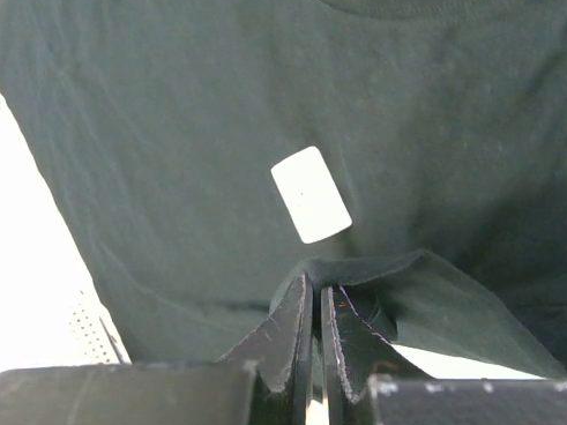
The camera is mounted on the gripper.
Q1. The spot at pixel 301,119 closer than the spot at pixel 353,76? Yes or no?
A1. no

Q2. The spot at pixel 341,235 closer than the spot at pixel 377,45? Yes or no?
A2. no

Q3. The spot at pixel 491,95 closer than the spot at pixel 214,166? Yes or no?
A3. yes

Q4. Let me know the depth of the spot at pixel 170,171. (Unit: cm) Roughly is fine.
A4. around 38 centimetres

